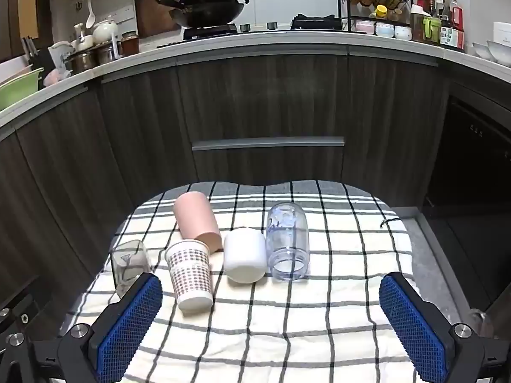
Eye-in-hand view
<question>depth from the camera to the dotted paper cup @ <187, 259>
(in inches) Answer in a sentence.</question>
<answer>The distance from the camera to the dotted paper cup @ <187, 259> is 14 inches.</answer>
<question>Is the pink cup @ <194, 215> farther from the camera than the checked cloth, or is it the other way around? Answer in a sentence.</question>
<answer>For the pink cup @ <194, 215> versus the checked cloth, the deeper object is the pink cup.</answer>
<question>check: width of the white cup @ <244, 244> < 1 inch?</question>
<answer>No</answer>
